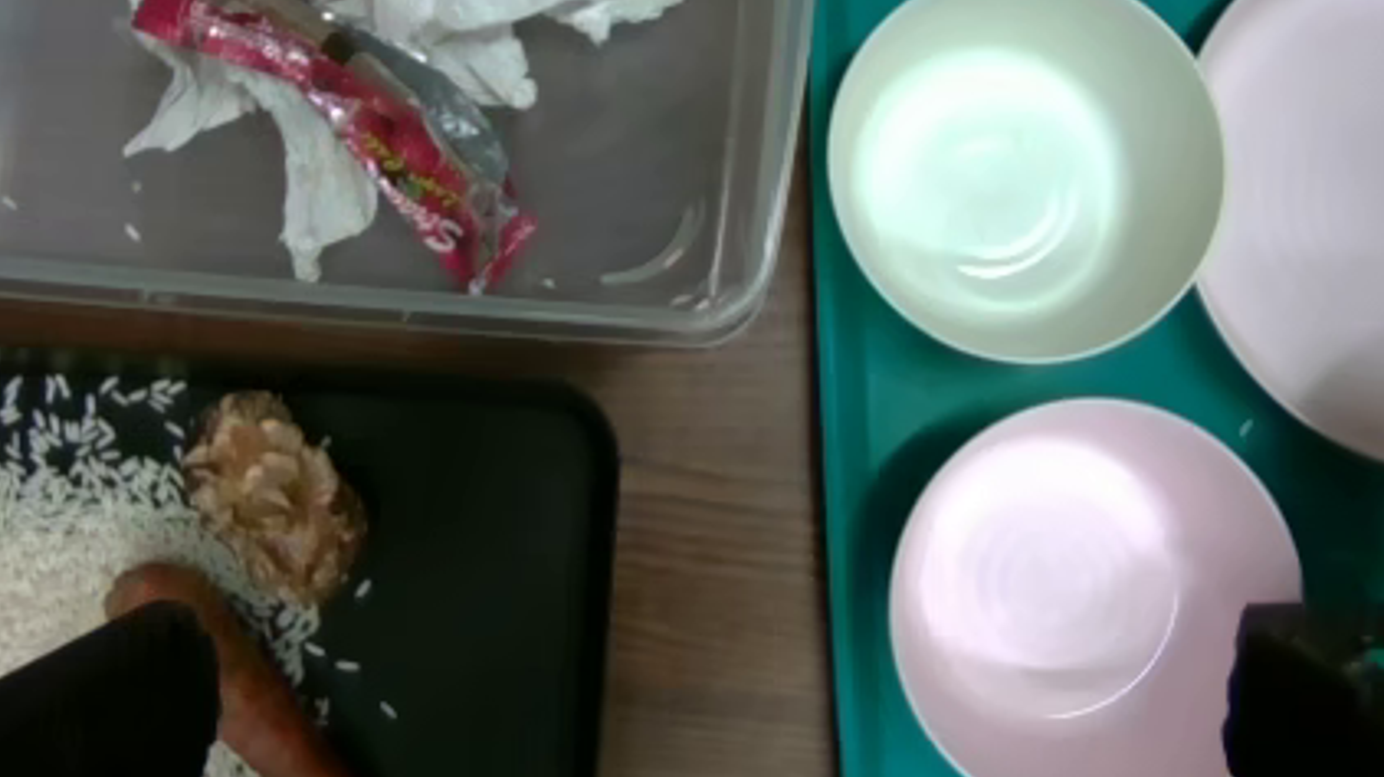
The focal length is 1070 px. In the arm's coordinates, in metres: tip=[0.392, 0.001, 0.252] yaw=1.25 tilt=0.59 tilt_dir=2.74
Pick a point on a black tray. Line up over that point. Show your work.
Black tray: pixel (477, 460)
Going straight down, the gripper lands at: (682, 488)
Offset right in the image: about -0.066 m
Offset up in the image: about 0.009 m
Image right, in the arm's axes = (cos(yaw), sin(yaw)) = (cos(1.25), sin(1.25)) = (0.315, 0.949)
Image up, in the arm's axes = (-sin(yaw), cos(yaw)) = (-0.949, 0.315)
Move = offset right * image right + offset up * image up = -0.066 * (0.315, 0.949) + 0.009 * (-0.949, 0.315) = (-0.029, -0.060) m
Goal = tip + move = (0.392, 0.001) + (-0.029, -0.060) = (0.363, -0.059) m
Length of the move = sqrt((-0.029)^2 + (-0.060)^2) = 0.067 m
Lined up to begin with (within 0.02 m)? 0.067 >= 0.02, so no
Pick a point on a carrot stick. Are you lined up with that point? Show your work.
Carrot stick: pixel (267, 729)
Going straight down, the gripper lands at: (682, 488)
Offset right in the image: about -0.122 m
Offset up in the image: about -0.070 m
Image right, in the arm's axes = (cos(yaw), sin(yaw)) = (cos(1.25), sin(1.25)) = (0.315, 0.949)
Image up, in the arm's axes = (-sin(yaw), cos(yaw)) = (-0.949, 0.315)
Move = offset right * image right + offset up * image up = -0.122 * (0.315, 0.949) + (-0.070) * (-0.949, 0.315) = (0.028, -0.138) m
Goal = tip + move = (0.392, 0.001) + (0.028, -0.138) = (0.420, -0.137) m
Length of the move = sqrt(0.028^2 + (-0.138)^2) = 0.141 m
Lined up (within 0.02 m)? 0.141 >= 0.02, so no
